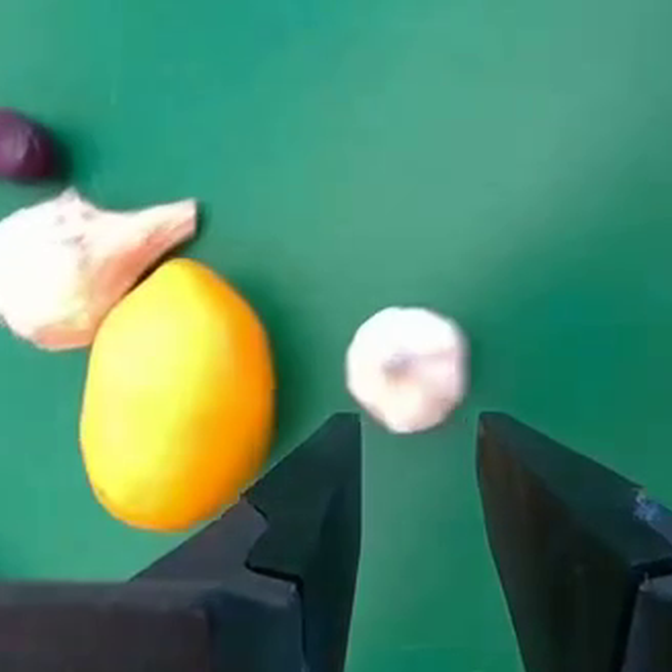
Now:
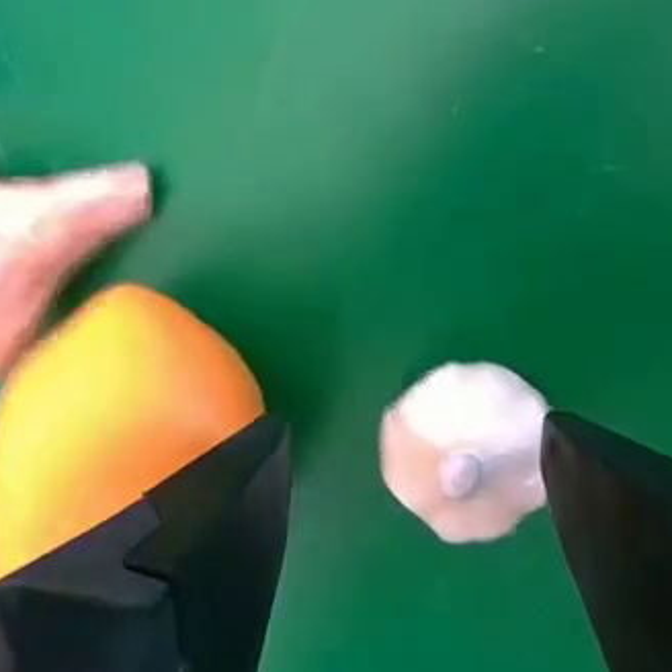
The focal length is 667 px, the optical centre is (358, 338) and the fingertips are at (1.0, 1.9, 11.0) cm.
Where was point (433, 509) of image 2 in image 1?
[381, 395]
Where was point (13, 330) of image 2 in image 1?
[107, 302]
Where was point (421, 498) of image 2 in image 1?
[373, 393]
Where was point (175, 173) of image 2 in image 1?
[213, 209]
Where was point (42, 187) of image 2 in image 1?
[130, 213]
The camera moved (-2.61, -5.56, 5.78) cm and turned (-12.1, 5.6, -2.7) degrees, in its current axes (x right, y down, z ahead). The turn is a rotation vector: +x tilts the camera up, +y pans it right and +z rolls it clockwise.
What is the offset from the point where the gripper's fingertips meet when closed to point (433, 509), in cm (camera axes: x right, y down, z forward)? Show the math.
In image 1: (381, 395)
Lens distortion: small
Corrected for the turn = (381, 395) rotated by (12.1, -5.6, 2.7) degrees = (316, 253)
Disparity in y = 253 - 509 = -256 px
Pixels from centre = 253 - 338 = -85 px
Depth = (focal length · move down - pixels from centre · move ahead) / disparity = (667 · (-5.56) - (-85) · 5.78) / (-256) = (-3708.52 - (-491.3)) / (-256) = -3217.22 / (-256) = 12.6 cm
Right of the camera = (x - centre x) · depth / focal length = (433 - 358) · 12.6 / 667 = 1.4 cm
Down from the camera = (y - centre y) · depth / focal length = (509 - 338) · 12.6 / 667 = 3.2 cm
Offset = (right, down, depth) - fingertips = (1.4, 3.2, 12.6) - (1.0, 1.9, 11.0) = (0.4, 1.3, 1.6) cm
Would closing now pinch that exact spot? no
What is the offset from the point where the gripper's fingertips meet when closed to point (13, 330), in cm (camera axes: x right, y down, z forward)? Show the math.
In image 1: (107, 302)
Lens distortion: small
Corrected for the turn = (107, 302) rotated by (12.1, -5.6, 2.7) degrees = (24, 137)
Disparity in y = 137 - 330 = -193 px
Pixels from centre = 137 - 338 = -201 px
Depth = (focal length · move down - pixels from centre · move ahead) / disparity = (667 · (-5.56) - (-201) · 5.78) / (-193) = (-3708.52 - (-1161.78)) / (-193) = -2546.74 / (-193) = 13.2 cm
Right of the camera = (x - centre x) · depth / focal length = (13 - 358) · 13.2 / 667 = -6.8 cm
Down from the camera = (y - centre y) · depth / focal length = (330 - 338) · 13.2 / 667 = -0.2 cm
Offset = (right, down, depth) - fingertips = (-6.8, -0.2, 13.2) - (1.0, 1.9, 11.0) = (-7.8, -2.1, 2.2) cm
Would closing now pinch that exact spot? no
